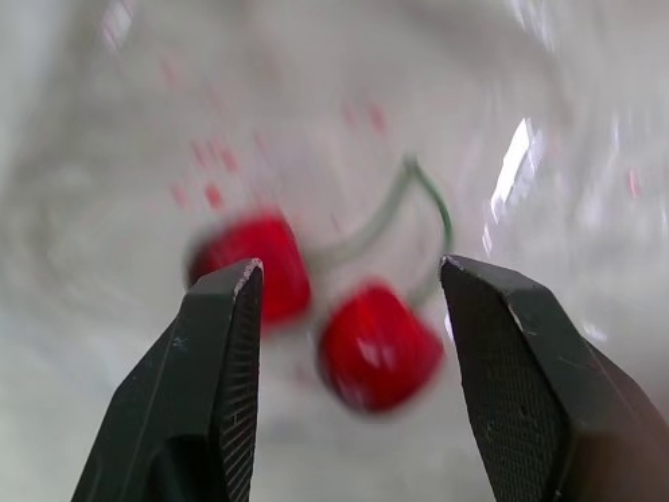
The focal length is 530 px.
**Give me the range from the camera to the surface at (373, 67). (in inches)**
Roughly 5.8 in from the viewpoint.

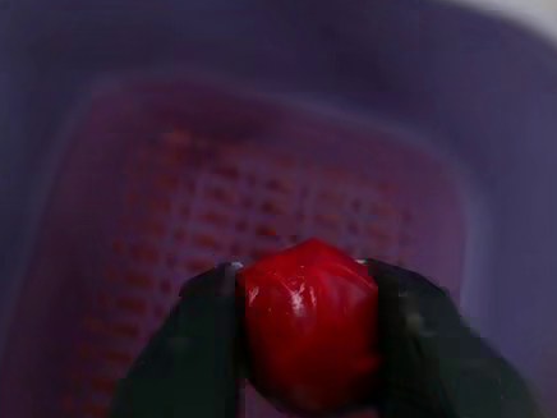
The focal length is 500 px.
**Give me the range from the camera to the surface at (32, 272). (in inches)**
Roughly 5.7 in from the viewpoint.

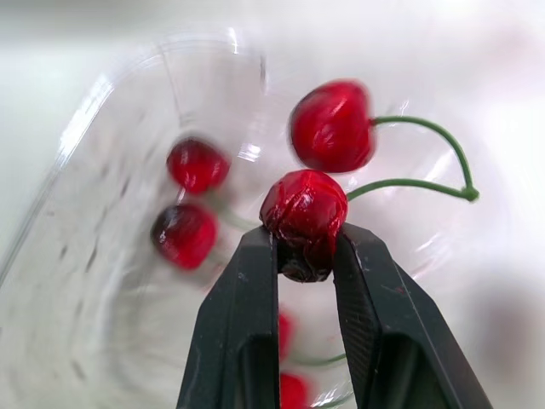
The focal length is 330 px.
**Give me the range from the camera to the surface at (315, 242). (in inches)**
Roughly 3.5 in from the viewpoint.

